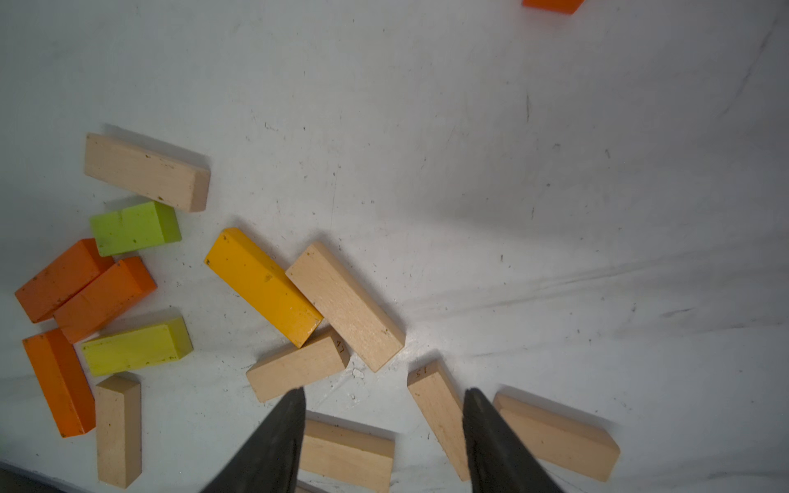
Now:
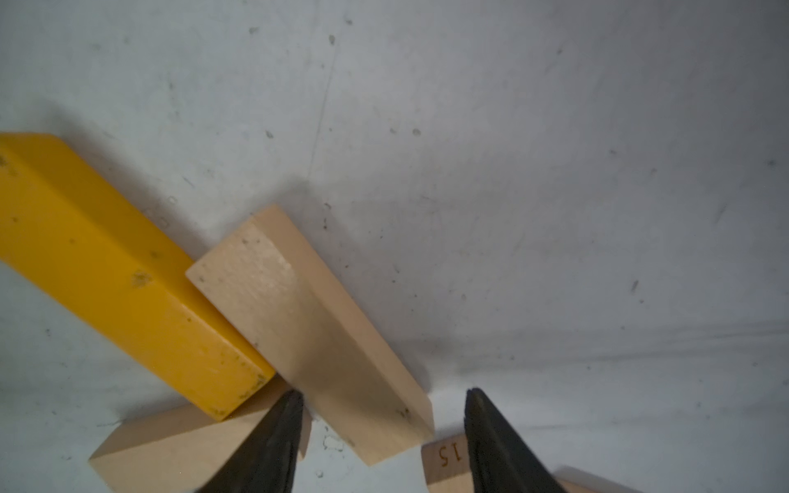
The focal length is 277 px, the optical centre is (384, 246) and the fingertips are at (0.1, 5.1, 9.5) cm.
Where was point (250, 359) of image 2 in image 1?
[312, 312]
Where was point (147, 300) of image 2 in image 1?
[271, 286]
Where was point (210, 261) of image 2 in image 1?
[295, 265]
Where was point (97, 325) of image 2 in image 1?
[251, 302]
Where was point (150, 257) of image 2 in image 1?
[271, 268]
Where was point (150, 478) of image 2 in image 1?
[271, 383]
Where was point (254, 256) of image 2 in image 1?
[313, 260]
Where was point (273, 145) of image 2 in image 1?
[315, 217]
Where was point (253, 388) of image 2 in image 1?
[313, 328]
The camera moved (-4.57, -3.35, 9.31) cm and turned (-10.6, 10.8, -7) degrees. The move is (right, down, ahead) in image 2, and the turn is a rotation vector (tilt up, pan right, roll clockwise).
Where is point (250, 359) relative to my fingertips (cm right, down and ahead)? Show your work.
In image 1: (312, 312)
Lens distortion: small
Without the rotation = (312, 312) rotated by (10.6, -10.8, 7) degrees = (250, 249)
Parallax in y = 249 - 359 = -110 px
Pixels from centre = 249 - 246 = 3 px
Depth = (focal length * move down - pixels from centre * move ahead) / parallax = (277 * (-3.35) - 3 * 9.31) / (-110) = (-927.95 - 27.93) / (-110) = -955.88 / (-110) = 8.7 cm
Right of the camera ≈ -4.2 cm
Down from the camera ≈ 3.3 cm
Offset = (right, down, depth) - fingertips = (-4.2, 3.3, 8.7) - (0.1, 5.1, 9.5) = (-4.3, -1.8, -0.8) cm
Would closing now pinch that exact spot? no
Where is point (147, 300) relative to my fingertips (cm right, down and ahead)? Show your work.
In image 1: (271, 286)
Lens distortion: small
Without the rotation = (271, 286) rotated by (10.6, -10.8, 7) degrees = (204, 217)
Parallax in y = 217 - 300 = -83 px
Pixels from centre = 217 - 246 = -29 px
Depth = (focal length * move down - pixels from centre * move ahead) / parallax = (277 * (-3.35) - (-29) * 9.31) / (-83) = (-927.95 - (-269.99)) / (-83) = -657.96 / (-83) = 7.9 cm
Right of the camera = (x - centre x) * depth / focal length = (147 - 384) * 7.9 / 277 = -6.8 cm
Down from the camera = (y - centre y) * depth / focal length = (300 - 246) * 7.9 / 277 = 1.5 cm
Offset = (right, down, depth) - fingertips = (-6.8, 1.5, 7.9) - (0.1, 5.1, 9.5) = (-6.9, -3.6, -1.6) cm
Would closing now pinch that exact spot? no
